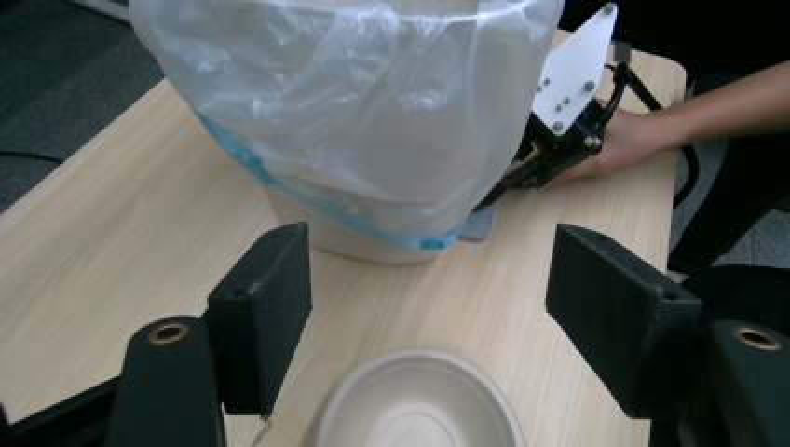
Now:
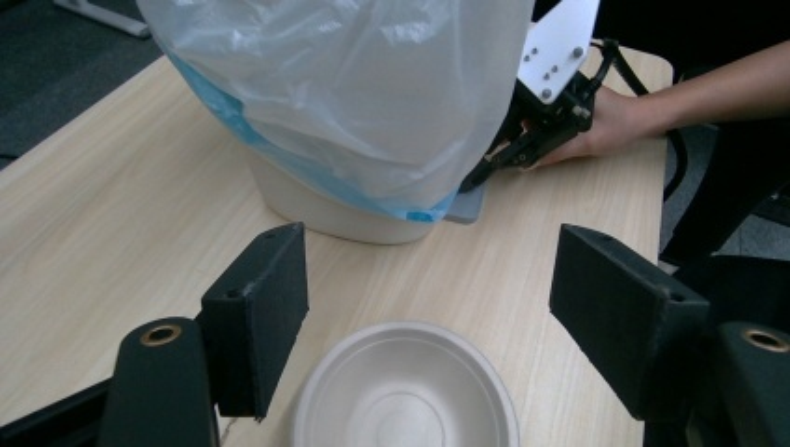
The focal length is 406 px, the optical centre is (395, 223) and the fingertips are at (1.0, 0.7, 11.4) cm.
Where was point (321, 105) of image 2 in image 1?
[337, 159]
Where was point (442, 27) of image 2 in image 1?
[456, 94]
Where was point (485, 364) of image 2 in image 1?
[492, 387]
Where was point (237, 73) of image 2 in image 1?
[258, 133]
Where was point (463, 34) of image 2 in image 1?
[475, 95]
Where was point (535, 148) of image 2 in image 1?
[546, 170]
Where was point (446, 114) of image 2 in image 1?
[458, 161]
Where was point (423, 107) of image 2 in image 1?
[437, 158]
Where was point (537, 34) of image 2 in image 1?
[550, 65]
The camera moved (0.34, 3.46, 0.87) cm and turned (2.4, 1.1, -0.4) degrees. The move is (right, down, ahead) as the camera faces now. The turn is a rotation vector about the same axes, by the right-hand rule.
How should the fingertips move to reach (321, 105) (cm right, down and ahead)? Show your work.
Same point in image 1: (337, 159)
Lens distortion: small
With the camera's turn undone = (337, 159) rotated by (-2.4, -1.1, 0.4) degrees = (330, 176)
Disparity in y = 176 - 105 = 71 px
Pixels from centre = 176 - 223 = -47 px
Depth = (focal length × move down - pixels from centre × move ahead) / disparity = (406 × 3.46 - (-47) × 0.87) / 71 = (1404.76 - (-40.89)) / 71 = 1445.65 / 71 = 20.4 cm
Right of the camera = (x - centre x) × depth / focal length = (321 - 395) × 20.4 / 406 = -3.7 cm
Down from the camera = (y - centre y) × depth / focal length = (105 - 223) × 20.4 / 406 = -5.9 cm
Offset = (right, down, depth) - fingertips = (-3.7, -5.9, 20.4) - (1.0, 0.7, 11.4) = (-4.7, -6.6, 9.0) cm
Is that point where the fingertips would close? no
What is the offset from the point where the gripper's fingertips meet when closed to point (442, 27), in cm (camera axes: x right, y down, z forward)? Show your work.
Same point in image 1: (456, 94)
Lens distortion: small
With the camera's turn undone = (456, 94) rotated by (-2.4, -1.1, 0.4) degrees = (448, 113)
Disparity in y = 113 - 27 = 86 px
Pixels from centre = 113 - 223 = -110 px
Depth = (focal length × move down - pixels from centre × move ahead) / disparity = (406 × 3.46 - (-110) × 0.87) / 86 = (1404.76 - (-95.7)) / 86 = 1500.46 / 86 = 17.4 cm
Right of the camera = (x - centre x) × depth / focal length = (442 - 395) × 17.4 / 406 = 2.0 cm
Down from the camera = (y - centre y) × depth / focal length = (27 - 223) × 17.4 / 406 = -8.4 cm
Offset = (right, down, depth) - fingertips = (2.0, -8.4, 17.4) - (1.0, 0.7, 11.4) = (1.0, -9.1, 6.0) cm
Is that point where the fingertips would close? no
